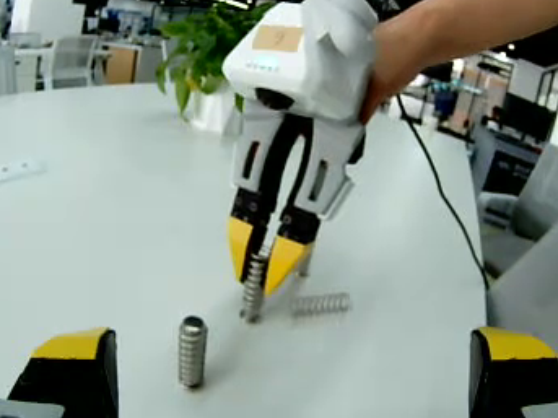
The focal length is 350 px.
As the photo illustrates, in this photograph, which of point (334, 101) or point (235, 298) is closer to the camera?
point (334, 101)

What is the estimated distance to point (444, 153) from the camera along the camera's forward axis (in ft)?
3.669

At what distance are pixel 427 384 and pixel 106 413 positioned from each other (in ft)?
0.783

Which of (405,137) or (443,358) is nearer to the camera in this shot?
(443,358)

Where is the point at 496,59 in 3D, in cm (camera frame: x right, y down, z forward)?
(397.6, -267.0, 492.8)

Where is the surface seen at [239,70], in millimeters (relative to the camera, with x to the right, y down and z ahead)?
(-20, -69, 163)

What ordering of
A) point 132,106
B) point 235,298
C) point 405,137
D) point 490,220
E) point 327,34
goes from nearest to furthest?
1. point 327,34
2. point 235,298
3. point 132,106
4. point 405,137
5. point 490,220

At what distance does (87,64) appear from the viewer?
8.512 feet

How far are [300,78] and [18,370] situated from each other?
0.246 m

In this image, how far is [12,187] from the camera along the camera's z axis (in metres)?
0.342

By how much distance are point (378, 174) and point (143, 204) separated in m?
0.489

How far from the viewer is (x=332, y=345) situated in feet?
0.837

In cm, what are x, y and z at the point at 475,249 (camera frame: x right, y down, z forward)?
(29.8, 6.6, 46.2)

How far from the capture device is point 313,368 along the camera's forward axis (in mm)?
231

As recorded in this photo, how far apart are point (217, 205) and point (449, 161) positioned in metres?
0.870

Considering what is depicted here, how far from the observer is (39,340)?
18.6cm

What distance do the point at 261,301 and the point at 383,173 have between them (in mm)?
546

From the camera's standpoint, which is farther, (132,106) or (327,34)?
(132,106)

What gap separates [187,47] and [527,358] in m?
0.768

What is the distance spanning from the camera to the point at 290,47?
0.501 ft

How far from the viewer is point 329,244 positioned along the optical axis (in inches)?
15.69

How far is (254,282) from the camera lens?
245mm

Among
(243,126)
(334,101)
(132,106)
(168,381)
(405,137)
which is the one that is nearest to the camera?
(334,101)
